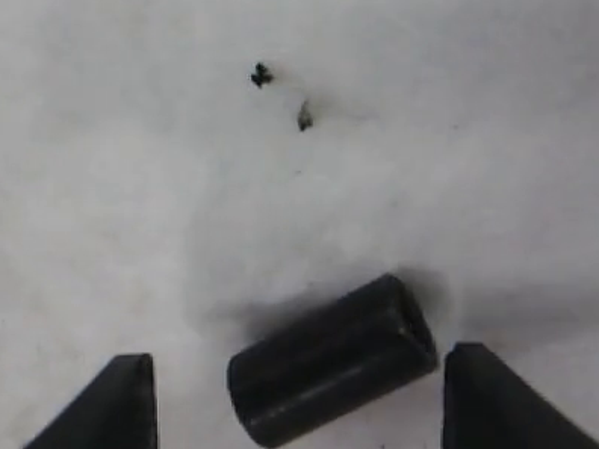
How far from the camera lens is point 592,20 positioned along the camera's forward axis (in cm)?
11.2

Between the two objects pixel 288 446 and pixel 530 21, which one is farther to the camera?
pixel 288 446

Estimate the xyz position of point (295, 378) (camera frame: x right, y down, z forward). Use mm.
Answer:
(-1, 25, 124)

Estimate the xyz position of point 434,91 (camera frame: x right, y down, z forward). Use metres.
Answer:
(0.022, -0.021, 0.119)

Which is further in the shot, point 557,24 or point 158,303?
point 158,303

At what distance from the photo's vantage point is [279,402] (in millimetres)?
125

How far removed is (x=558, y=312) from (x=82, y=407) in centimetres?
7.9

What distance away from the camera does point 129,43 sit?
0.122 meters

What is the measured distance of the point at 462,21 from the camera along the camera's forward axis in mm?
115

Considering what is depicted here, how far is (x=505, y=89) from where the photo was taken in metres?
0.117

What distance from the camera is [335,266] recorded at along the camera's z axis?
0.130m

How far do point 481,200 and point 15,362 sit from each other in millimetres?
92

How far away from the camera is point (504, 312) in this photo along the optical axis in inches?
5.10

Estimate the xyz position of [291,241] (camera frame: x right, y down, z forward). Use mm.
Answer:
(-1, 3, 130)

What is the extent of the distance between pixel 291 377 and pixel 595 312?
0.172 ft

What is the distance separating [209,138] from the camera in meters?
0.125

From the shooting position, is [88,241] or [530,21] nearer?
[530,21]

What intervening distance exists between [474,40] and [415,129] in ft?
0.055

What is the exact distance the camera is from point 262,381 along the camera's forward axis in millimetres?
127

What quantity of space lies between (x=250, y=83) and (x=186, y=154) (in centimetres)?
1.7

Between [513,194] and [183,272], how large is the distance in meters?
0.059
